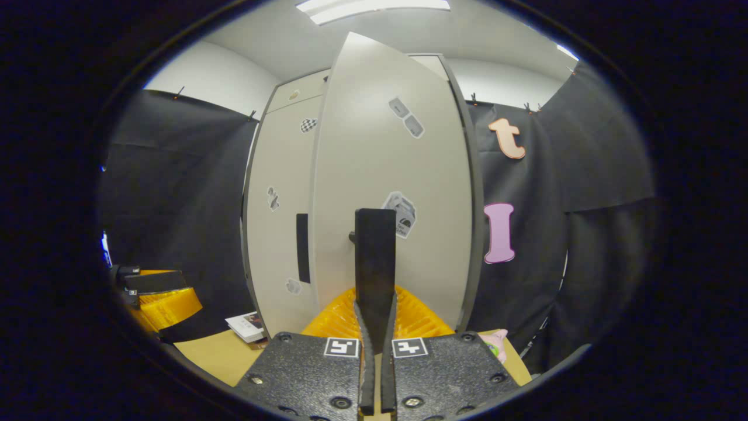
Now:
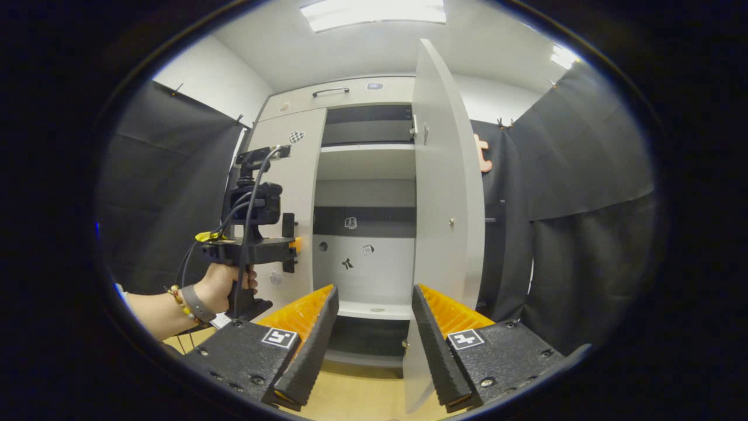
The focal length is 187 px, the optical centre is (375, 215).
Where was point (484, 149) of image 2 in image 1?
[515, 135]
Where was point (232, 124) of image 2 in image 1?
[245, 120]
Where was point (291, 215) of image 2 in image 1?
[304, 216]
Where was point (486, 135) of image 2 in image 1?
[515, 120]
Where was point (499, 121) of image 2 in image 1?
[526, 106]
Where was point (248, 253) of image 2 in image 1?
moved
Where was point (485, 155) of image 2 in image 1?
[517, 141]
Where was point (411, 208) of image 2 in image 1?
hidden
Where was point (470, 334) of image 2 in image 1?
on the gripper
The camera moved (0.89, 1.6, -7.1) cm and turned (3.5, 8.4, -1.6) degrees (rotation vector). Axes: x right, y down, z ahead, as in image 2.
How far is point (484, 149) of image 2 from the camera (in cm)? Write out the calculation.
Match in image 1: (515, 135)
Lens distortion: too large to triangulate
Estimated depth ≈ 87.5 cm
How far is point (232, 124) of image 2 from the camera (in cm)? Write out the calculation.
Match in image 1: (245, 120)
Lens distortion: too large to triangulate
Estimated depth ≈ 86.0 cm
